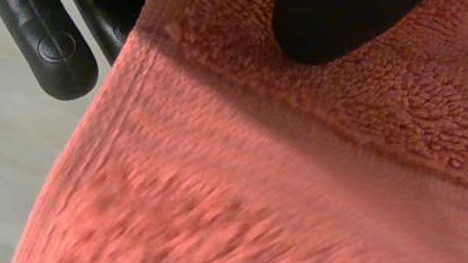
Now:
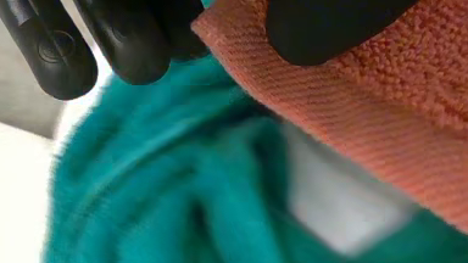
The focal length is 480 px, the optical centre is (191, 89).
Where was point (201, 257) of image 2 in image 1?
out of view
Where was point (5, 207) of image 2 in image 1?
out of view
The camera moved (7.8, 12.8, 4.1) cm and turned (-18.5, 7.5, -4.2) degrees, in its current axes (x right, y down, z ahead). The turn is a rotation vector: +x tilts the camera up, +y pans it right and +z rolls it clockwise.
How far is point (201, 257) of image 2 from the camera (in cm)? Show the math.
In image 1: out of view, so can't triangulate
Estimated depth ~ 17.0 cm
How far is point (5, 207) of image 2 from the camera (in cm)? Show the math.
In image 1: out of view, so can't triangulate
Estimated depth ~ 46.8 cm
